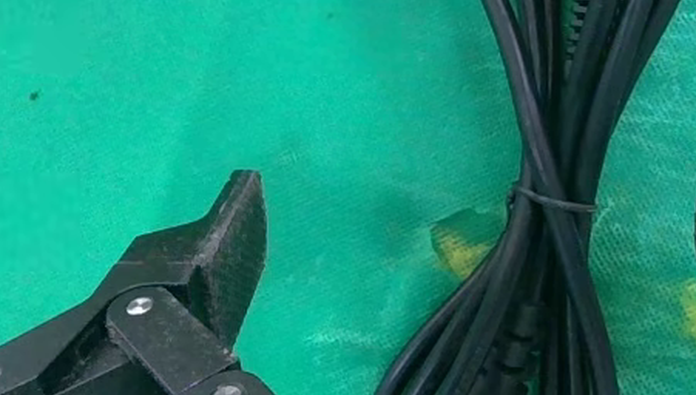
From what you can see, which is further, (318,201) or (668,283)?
(318,201)

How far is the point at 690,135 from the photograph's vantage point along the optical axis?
0.16 metres

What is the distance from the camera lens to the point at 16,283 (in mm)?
224

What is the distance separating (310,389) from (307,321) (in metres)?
0.02

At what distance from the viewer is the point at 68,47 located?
21.3cm

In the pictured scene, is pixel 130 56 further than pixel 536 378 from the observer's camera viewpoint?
Yes

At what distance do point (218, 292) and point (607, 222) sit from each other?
9.8 centimetres

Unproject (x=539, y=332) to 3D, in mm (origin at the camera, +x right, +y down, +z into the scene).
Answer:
(47, 33, 162)

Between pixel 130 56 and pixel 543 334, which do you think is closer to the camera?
pixel 543 334

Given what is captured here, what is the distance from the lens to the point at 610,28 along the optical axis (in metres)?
0.13

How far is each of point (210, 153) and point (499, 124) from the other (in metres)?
0.08

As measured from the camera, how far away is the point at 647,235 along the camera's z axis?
165 millimetres

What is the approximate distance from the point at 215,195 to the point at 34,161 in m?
0.06

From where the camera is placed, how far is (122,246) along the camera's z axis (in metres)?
0.21

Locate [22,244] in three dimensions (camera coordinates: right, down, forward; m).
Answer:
(-0.099, 0.014, 0.222)

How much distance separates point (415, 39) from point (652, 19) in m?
0.07

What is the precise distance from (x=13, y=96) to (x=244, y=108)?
7.7cm

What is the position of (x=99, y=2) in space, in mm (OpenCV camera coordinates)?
(-73, -59, 209)

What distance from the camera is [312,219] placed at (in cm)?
19.2

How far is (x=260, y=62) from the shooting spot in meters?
0.20

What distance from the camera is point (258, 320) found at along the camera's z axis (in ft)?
0.66
